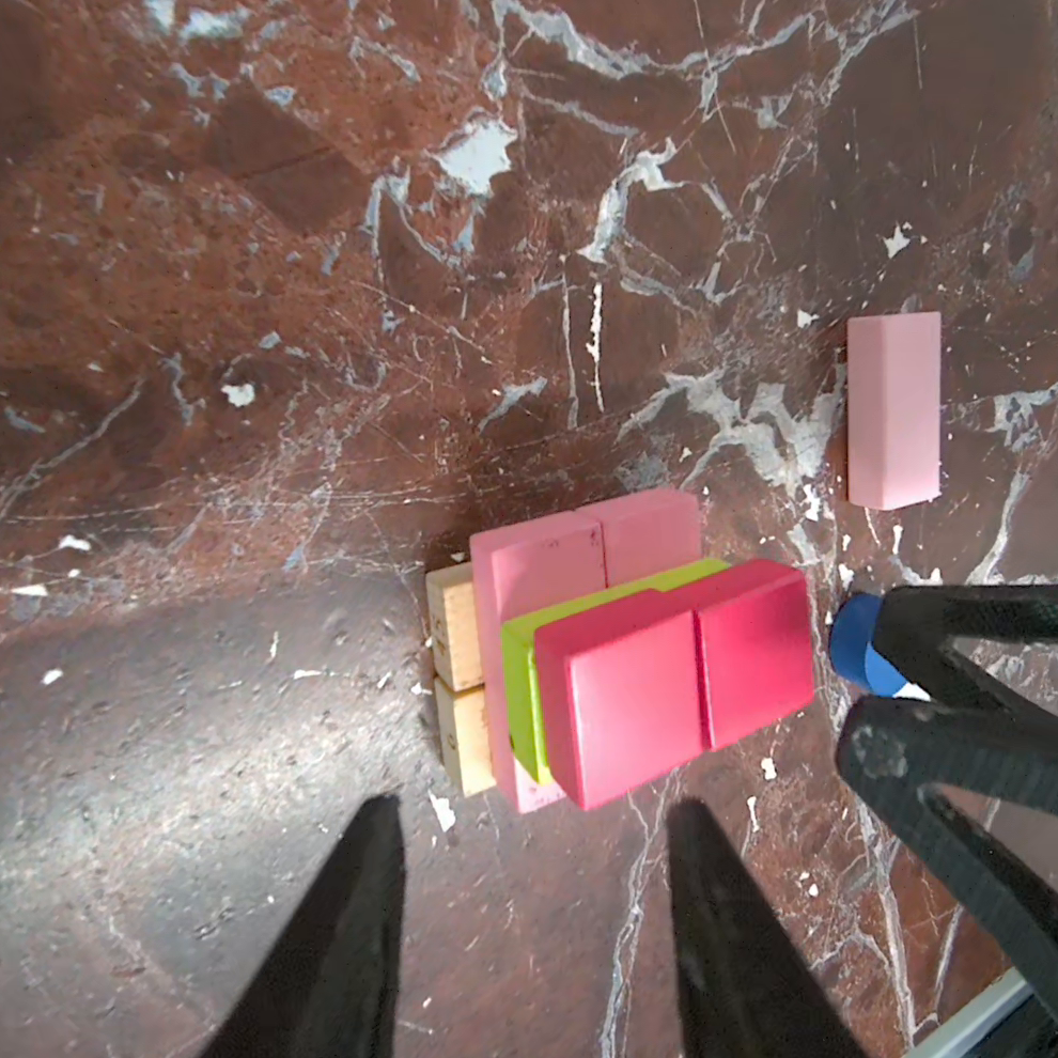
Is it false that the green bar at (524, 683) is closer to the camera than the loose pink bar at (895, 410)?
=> No
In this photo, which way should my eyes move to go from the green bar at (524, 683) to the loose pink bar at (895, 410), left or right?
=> Right
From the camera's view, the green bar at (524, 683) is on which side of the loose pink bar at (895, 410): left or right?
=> Left
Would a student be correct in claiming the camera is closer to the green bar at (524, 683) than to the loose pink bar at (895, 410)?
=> Yes
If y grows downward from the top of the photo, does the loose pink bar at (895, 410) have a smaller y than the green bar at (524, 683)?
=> Yes
